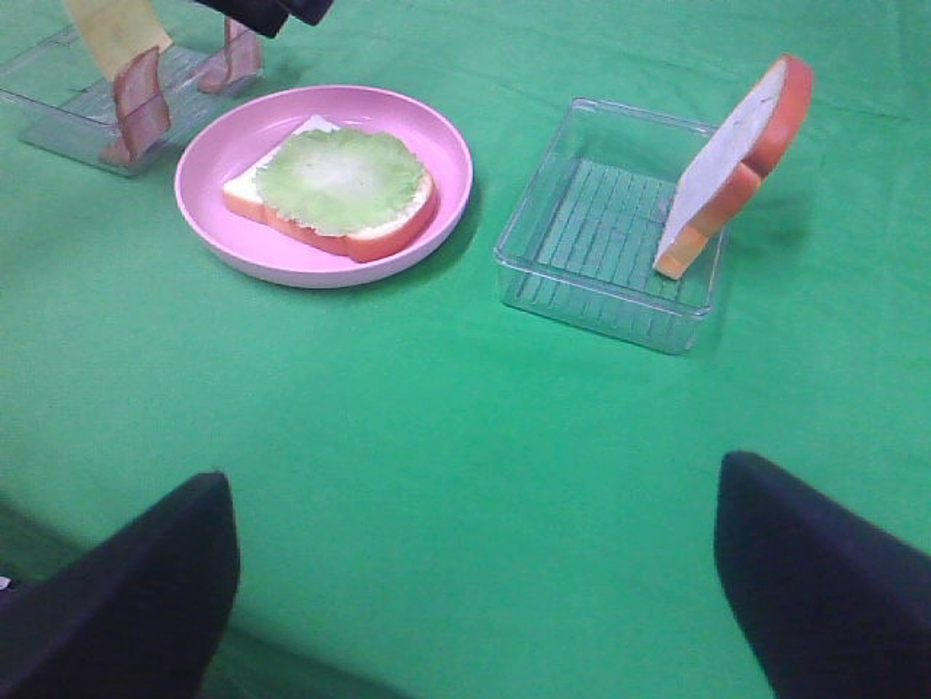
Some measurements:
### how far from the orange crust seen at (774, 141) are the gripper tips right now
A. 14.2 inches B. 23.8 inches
A. 14.2 inches

